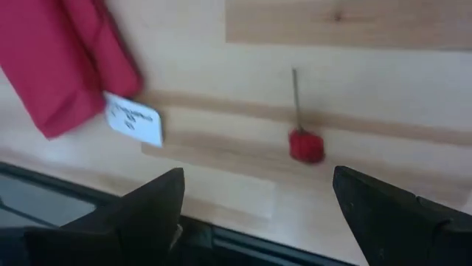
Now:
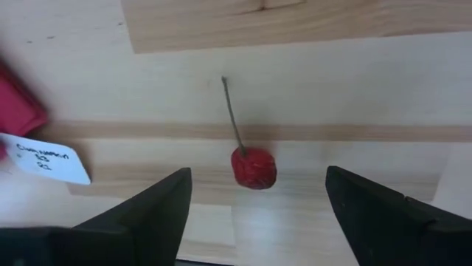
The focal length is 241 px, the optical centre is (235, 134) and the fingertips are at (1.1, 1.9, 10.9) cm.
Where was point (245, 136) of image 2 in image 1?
[303, 120]
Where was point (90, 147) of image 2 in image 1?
[171, 113]
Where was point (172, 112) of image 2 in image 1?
[245, 93]
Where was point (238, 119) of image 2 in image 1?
[303, 104]
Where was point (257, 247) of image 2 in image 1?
[289, 223]
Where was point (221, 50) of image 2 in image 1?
[297, 47]
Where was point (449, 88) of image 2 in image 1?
out of view
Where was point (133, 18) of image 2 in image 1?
[231, 15]
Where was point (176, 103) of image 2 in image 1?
[250, 86]
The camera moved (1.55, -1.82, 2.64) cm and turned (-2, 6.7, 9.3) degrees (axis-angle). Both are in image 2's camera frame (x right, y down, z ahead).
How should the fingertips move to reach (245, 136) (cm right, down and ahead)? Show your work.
In image 1: (303, 120)
Lens distortion: small
Corrected for the turn = (303, 120) rotated by (2, -6.7, -9.3) degrees = (270, 104)
Parallax in y = 104 − 136 = -32 px
Pixels from centre = 104 − 134 = -30 px
Depth = (focal length × move down − pixels from centre × move ahead) ÷ parallax = (241 × (-1.82) − (-30) × 2.64) ÷ (-32) = (-438.62 − (-79.2)) ÷ (-32) = -359.42 ÷ (-32) = 11.2 cm
Right of the camera = (x − centre x) × depth ÷ focal length = (245 − 235) × 11.2 ÷ 241 = 0.5 cm
Down from the camera = (y − centre y) × depth ÷ focal length = (136 − 134) × 11.2 ÷ 241 = 0.1 cm
Offset = (right, down, depth) − fingertips = (0.5, 0.1, 11.2) − (1.1, 1.9, 10.9) = (-0.6, -1.8, 0.3) cm
If I closed now, would that point be between the fingertips? maybe
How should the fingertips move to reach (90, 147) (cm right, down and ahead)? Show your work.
In image 1: (171, 113)
Lens distortion: small
Corrected for the turn = (171, 113) rotated by (2, -6.7, -9.3) degrees = (136, 117)
Parallax in x = 136 − 90 = 46 px
Pixels from centre = 136 − 235 = -99 px
Depth = (focal length × move right − pixels from centre × move ahead) ÷ parallax = (241 × 1.55 − (-99) × 2.64) ÷ 46 = (373.55 − (-261.36)) ÷ 46 = 634.91 ÷ 46 = 13.8 cm
Right of the camera = (x − centre x) × depth ÷ focal length = (90 − 235) × 13.8 ÷ 241 = -8.3 cm
Down from the camera = (y − centre y) × depth ÷ focal length = (147 − 134) × 13.8 ÷ 241 = 0.7 cm
Offset = (right, down, depth) − fingertips = (-8.3, 0.7, 13.8) − (1.1, 1.9, 10.9) = (-9.4, -1.2, 2.9) cm
If I closed now, would that point be between the fingertips? no
